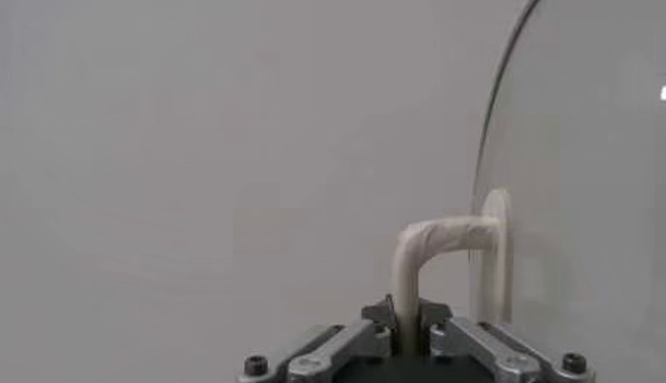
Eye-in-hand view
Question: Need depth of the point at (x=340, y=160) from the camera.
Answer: About 52.3 centimeters.

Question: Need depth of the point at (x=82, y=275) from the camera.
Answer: About 55.8 centimeters.

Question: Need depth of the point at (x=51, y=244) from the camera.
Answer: About 56.5 centimeters.

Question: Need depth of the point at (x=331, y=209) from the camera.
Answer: About 52.4 centimeters.

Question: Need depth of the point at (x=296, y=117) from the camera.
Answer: About 53.0 centimeters.

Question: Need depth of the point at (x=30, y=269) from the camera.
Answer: About 56.8 centimeters.

